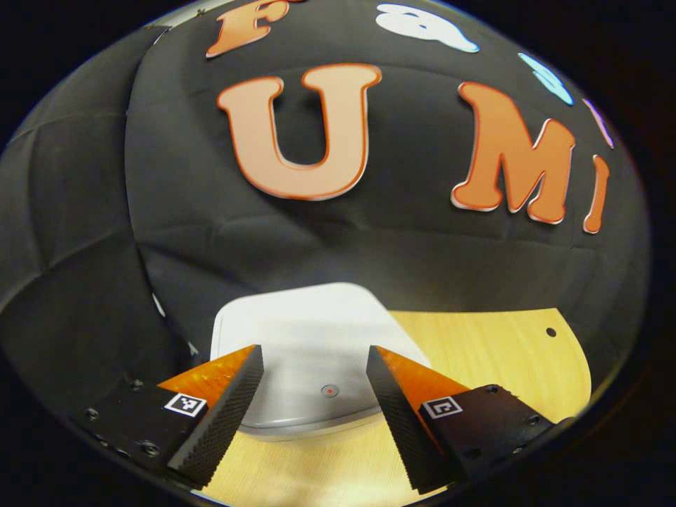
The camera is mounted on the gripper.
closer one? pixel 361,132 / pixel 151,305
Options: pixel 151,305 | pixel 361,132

pixel 361,132

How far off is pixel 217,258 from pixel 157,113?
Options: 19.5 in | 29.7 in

19.5 in

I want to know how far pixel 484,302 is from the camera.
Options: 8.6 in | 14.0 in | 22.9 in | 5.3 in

22.9 in

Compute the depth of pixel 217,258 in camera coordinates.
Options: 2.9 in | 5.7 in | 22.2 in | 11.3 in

22.2 in

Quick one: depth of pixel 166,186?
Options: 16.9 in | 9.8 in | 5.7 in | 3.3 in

16.9 in

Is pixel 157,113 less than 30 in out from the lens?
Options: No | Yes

Yes

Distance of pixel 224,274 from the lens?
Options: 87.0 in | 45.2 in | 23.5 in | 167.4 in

23.5 in

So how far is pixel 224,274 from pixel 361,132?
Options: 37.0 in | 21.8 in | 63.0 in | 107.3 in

21.8 in

